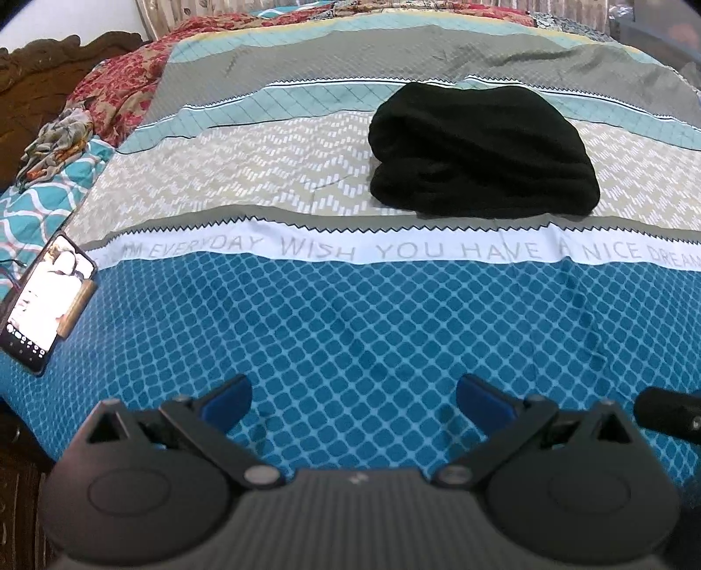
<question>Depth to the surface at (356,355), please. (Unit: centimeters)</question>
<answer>Around 19.5 cm</answer>
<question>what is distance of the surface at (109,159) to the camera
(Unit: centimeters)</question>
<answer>Around 48.9 cm</answer>
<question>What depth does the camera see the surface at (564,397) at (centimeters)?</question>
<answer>Around 15.9 cm</answer>
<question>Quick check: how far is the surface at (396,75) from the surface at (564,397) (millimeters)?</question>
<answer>Around 518 mm</answer>
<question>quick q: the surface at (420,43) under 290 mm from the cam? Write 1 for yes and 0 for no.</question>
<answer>0</answer>
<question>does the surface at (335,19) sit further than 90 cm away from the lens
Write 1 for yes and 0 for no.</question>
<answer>0</answer>
